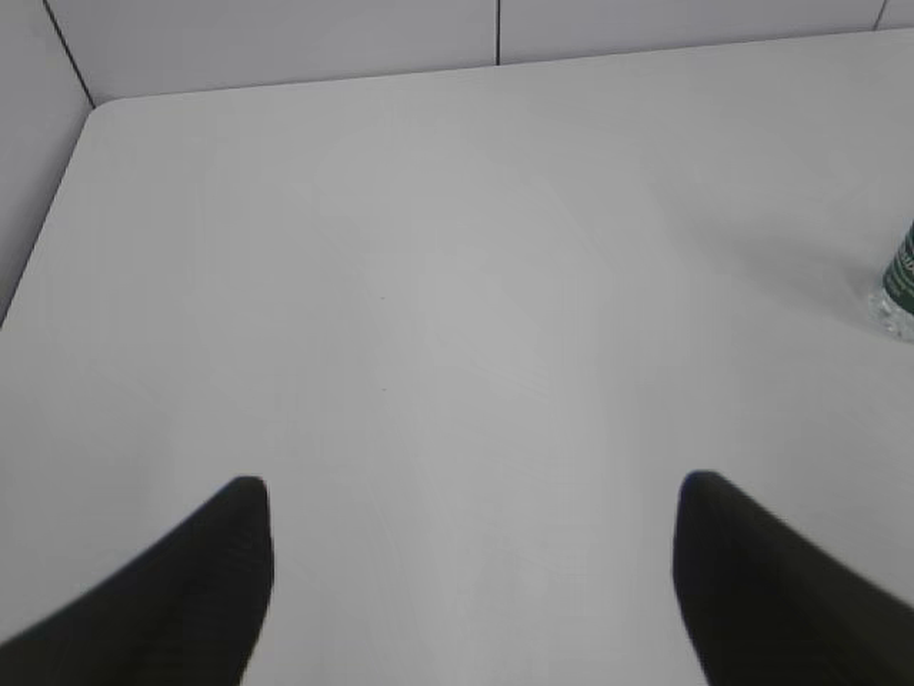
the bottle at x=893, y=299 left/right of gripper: right
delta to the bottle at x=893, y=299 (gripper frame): 26.9 cm to the right; 7.2 cm down; 32.3 cm forward
